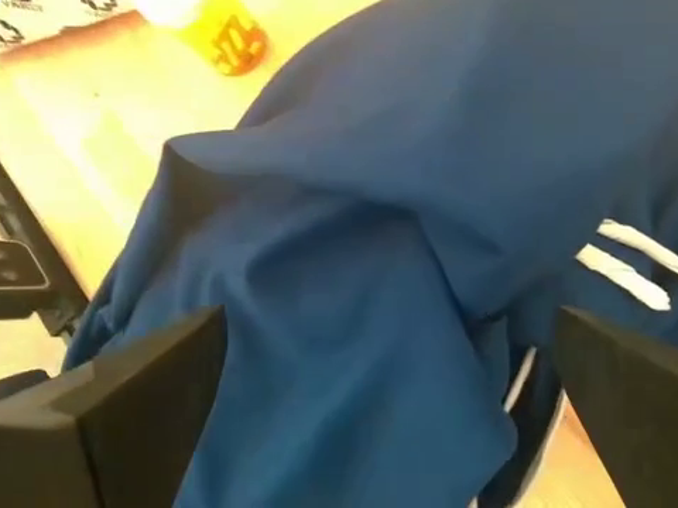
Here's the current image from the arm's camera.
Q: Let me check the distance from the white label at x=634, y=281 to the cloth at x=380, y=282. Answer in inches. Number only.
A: 4
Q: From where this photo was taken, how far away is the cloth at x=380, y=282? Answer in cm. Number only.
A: 13
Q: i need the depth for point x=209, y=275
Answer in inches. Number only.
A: 6
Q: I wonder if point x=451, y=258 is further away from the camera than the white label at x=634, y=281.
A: No.
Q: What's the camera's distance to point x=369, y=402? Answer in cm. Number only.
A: 13
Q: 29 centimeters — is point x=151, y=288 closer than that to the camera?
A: Yes.
